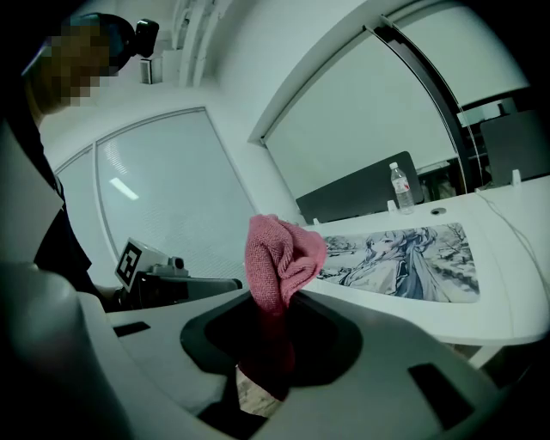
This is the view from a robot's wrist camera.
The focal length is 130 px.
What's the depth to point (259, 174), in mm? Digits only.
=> 1225
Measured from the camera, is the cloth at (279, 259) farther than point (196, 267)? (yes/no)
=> no
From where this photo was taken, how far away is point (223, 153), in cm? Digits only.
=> 113
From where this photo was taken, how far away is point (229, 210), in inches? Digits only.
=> 42
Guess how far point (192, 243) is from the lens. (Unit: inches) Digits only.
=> 35
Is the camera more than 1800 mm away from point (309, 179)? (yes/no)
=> no
